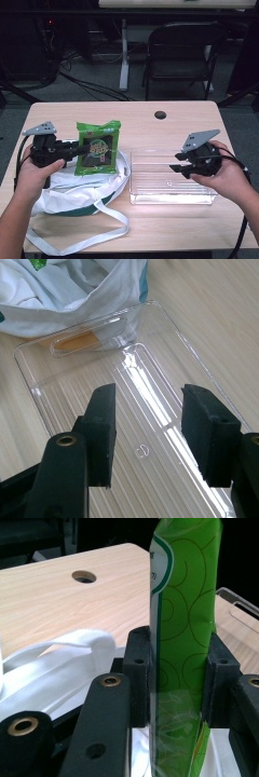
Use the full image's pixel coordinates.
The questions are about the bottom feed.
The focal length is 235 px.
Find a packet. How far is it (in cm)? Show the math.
Position in the image: (185, 615)
Endpoints: (151, 645), (207, 648)
Size in pixels = sqrt((207 - 151)^2 + (648 - 645)^2) = 56 px
Real size: about 2.0 cm
Distance = focal length * real size / size in pixels = 235 * 2.0 / 56 = 8.4 cm
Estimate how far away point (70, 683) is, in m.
0.217
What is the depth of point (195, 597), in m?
0.078
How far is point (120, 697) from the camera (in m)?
0.069
